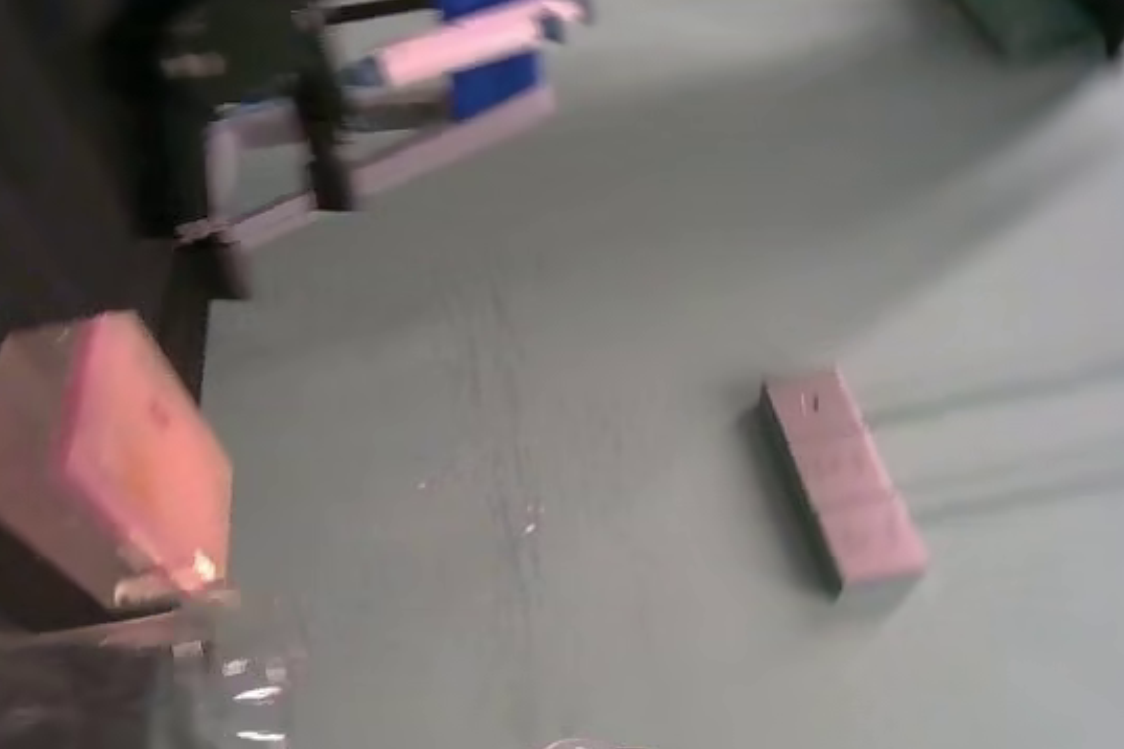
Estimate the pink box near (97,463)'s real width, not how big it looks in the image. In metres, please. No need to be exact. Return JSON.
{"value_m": 0.10}
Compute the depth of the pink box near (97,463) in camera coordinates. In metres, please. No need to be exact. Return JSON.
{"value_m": 0.31}
